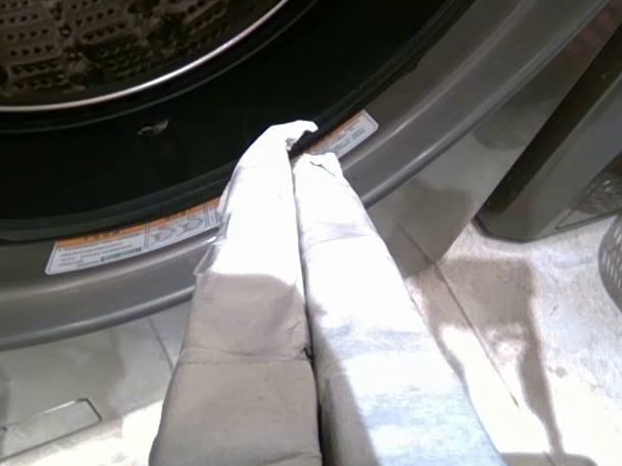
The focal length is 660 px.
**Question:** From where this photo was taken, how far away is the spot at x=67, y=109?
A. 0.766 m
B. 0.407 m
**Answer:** B.

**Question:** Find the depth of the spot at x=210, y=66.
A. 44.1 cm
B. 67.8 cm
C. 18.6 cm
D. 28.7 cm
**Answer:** A.

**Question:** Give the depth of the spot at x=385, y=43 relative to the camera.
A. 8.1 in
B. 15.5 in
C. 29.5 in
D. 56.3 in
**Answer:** B.

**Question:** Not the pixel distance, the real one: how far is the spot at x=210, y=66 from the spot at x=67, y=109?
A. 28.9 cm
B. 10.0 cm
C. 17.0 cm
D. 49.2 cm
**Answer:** B.

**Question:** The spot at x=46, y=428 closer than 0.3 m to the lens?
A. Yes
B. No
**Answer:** B.

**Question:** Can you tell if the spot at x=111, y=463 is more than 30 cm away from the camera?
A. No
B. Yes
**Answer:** B.

